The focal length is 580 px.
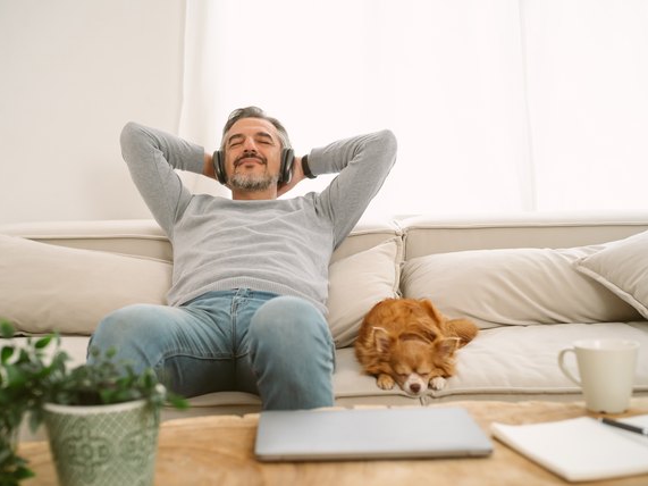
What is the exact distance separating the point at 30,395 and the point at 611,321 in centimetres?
183

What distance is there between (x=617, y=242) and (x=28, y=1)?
256 cm

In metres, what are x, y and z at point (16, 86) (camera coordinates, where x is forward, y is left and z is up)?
(2.48, 1.35, 0.68)

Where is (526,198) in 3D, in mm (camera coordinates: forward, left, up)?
(2696, -917, 204)

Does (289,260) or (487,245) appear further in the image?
(487,245)

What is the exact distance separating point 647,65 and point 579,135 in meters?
0.45

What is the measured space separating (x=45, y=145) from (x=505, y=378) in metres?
2.16

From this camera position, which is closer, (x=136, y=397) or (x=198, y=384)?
(x=136, y=397)

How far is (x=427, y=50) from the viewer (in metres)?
2.71

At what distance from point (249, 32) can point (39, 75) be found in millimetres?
963

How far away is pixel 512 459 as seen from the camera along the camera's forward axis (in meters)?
0.81

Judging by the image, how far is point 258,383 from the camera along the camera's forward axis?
129 centimetres

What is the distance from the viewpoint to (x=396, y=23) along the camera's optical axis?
2.69 m

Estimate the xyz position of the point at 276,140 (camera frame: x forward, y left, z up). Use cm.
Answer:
(216, 18, 38)

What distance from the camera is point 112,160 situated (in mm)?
2661

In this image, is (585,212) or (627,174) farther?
(627,174)

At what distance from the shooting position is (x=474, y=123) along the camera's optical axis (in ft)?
8.83

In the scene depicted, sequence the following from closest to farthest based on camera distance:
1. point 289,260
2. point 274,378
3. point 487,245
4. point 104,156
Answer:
point 274,378 → point 289,260 → point 487,245 → point 104,156

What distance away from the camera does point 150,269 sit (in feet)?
6.47

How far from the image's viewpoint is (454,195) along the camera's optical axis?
8.82ft

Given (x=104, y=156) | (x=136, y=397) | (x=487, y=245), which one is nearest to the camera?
(x=136, y=397)

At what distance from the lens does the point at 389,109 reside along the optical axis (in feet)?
8.77

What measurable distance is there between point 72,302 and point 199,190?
942mm
